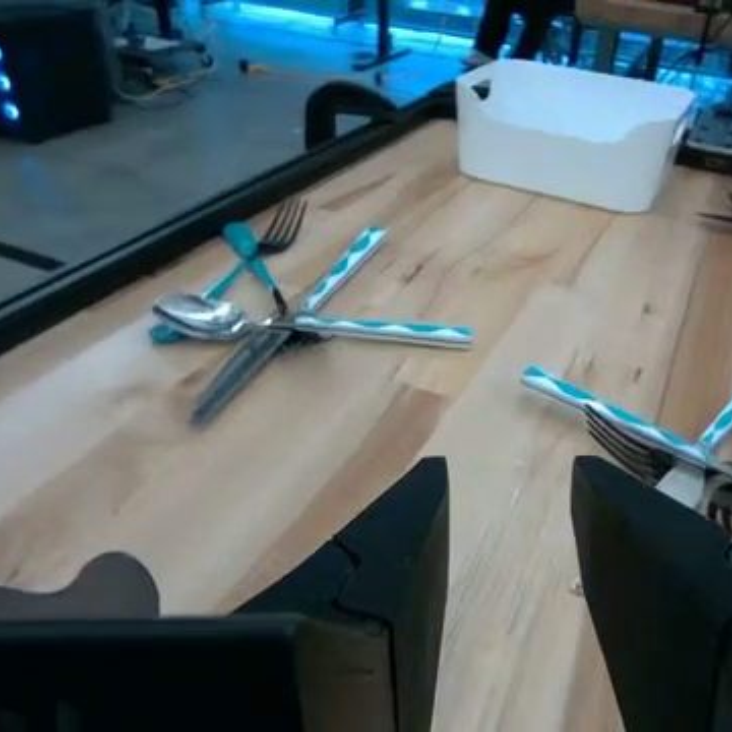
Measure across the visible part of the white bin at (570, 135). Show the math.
Physical size ≈ 18.8 cm
Opposite edges: (458, 115), (674, 154)
Size in the image = √((674 − 458)² + (154 − 115)²) = 219 px
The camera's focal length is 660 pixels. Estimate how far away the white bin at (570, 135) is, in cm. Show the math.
Distance from the camera = focal length × physical size ÷ size in the image = 660 × 18.8 ÷ 219 = 56.7 cm
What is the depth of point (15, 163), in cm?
284.1
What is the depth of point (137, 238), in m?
0.429
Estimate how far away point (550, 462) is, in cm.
31.3
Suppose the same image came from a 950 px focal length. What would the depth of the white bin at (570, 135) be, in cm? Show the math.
Distance from the camera = focal length × physical size ÷ size in the image = 950 × 18.8 ÷ 219 = 81.6 cm
